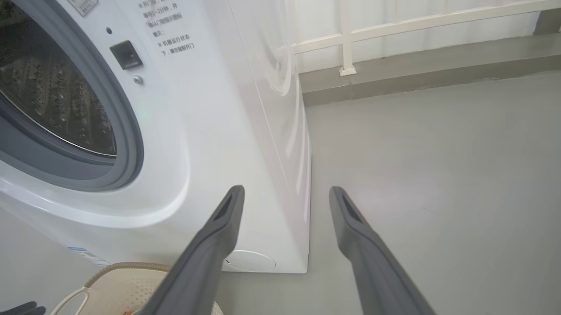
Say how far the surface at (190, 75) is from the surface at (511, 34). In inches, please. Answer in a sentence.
I get 52.4 inches.

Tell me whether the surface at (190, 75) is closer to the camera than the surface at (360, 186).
Yes.

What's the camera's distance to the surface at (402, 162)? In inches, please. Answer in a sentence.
Its depth is about 23.4 inches.

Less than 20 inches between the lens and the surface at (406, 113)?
No.

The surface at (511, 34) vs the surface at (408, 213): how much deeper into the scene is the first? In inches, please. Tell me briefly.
Looks like 14.1 inches.

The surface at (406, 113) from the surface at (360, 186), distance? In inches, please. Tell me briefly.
14.7 inches

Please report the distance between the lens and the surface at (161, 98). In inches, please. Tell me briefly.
Depth: 7.9 inches.

